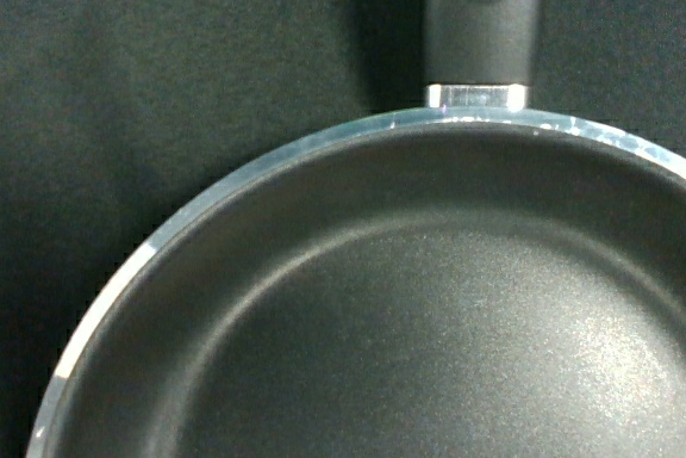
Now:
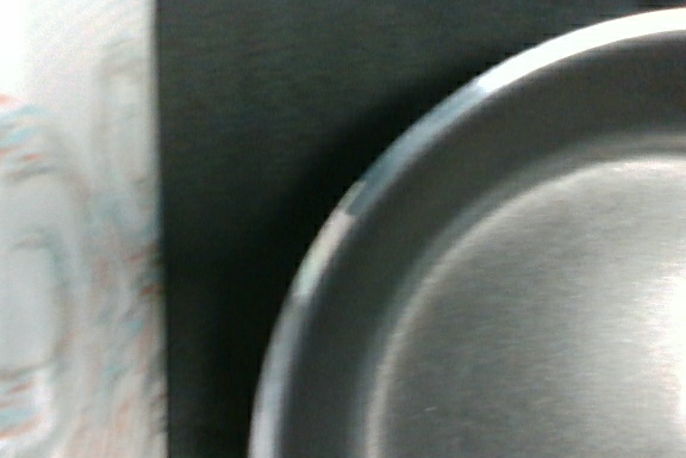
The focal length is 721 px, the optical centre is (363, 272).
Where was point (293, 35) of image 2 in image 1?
[35, 176]
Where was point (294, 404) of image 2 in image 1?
out of view
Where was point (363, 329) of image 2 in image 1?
[131, 442]
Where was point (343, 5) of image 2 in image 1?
[76, 141]
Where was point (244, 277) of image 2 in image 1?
[27, 406]
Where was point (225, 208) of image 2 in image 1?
out of view
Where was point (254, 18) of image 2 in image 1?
out of view
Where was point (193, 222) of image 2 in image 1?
out of view
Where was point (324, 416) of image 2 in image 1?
out of view
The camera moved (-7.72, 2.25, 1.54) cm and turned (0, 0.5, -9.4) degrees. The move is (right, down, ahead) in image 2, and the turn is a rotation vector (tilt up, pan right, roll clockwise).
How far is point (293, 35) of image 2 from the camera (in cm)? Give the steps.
In image 1: (35, 176)
Lens distortion: small
Without the rotation = (35, 176) rotated by (0, -0.5, 9.4) degrees = (48, 123)
Parallax in x = 48 − 293 = -245 px
Pixels from centre = 48 − 363 = -315 px
Depth = (focal length × move right − pixels from centre × move ahead) / parallax = (721 × (-7.72) − (-315) × 1.54) / (-245) = (-5566.12 − (-485.1)) / (-245) = -5081.02 / (-245) = 20.7 cm
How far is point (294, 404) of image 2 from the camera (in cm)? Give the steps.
In image 1: out of view, so can't triangulate
Depth by eye ≈ 18.1 cm
